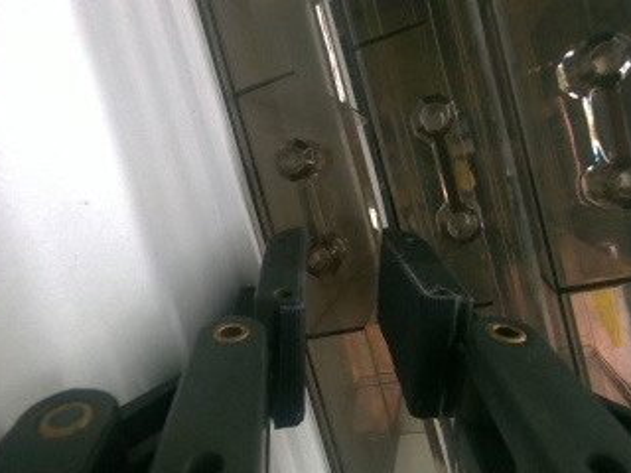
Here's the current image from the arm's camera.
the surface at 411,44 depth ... 10.4 cm
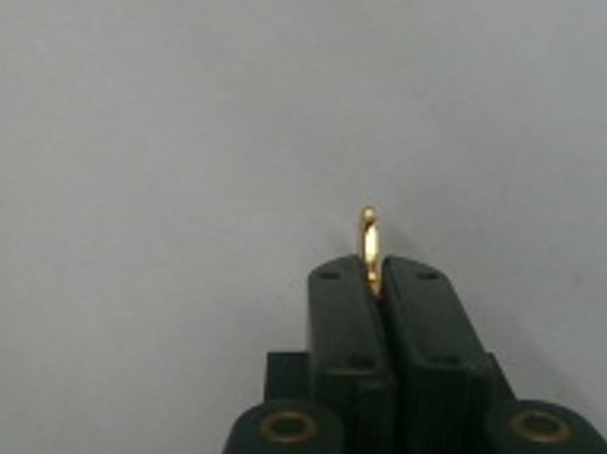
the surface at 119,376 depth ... 12.8 cm
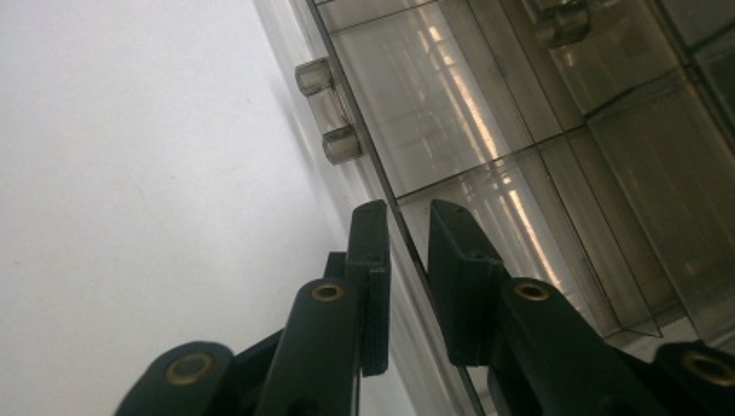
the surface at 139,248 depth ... 12.5 cm
